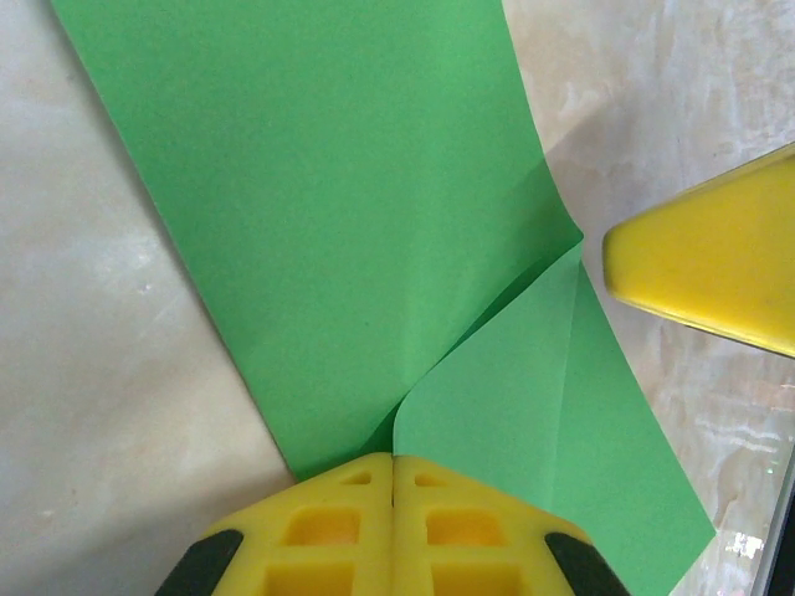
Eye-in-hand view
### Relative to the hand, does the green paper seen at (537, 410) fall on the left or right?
Right.

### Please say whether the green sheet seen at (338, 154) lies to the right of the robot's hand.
No.

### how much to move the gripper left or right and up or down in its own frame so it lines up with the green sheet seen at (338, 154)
Left: 1.0 cm; up: 5.7 cm.

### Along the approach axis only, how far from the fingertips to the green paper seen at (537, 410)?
3.0 cm.

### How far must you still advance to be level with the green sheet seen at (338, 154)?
2.3 cm.

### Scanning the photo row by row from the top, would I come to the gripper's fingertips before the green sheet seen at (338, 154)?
No.

